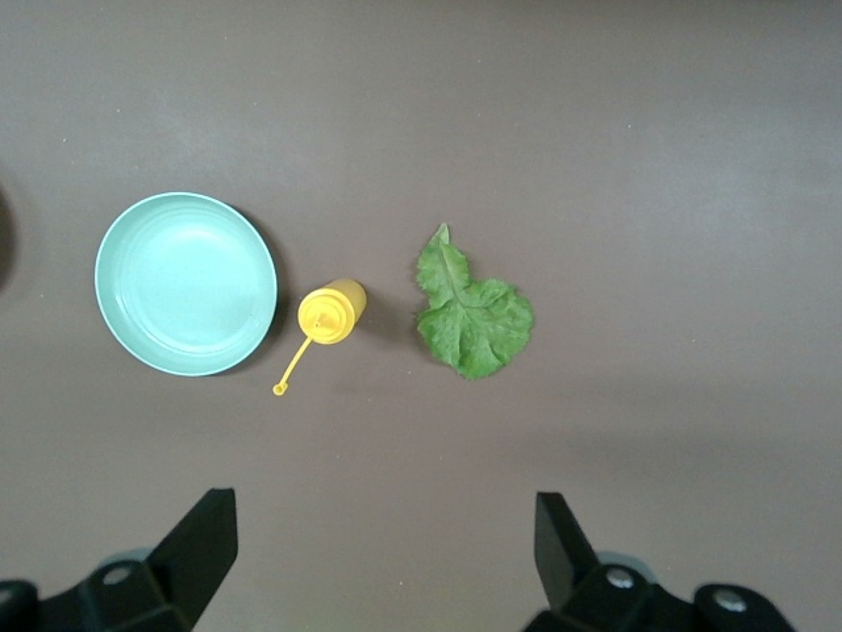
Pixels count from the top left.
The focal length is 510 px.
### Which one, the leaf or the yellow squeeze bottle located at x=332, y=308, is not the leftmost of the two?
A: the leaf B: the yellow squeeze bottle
A

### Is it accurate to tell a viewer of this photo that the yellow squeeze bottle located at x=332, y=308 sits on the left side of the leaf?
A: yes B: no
A

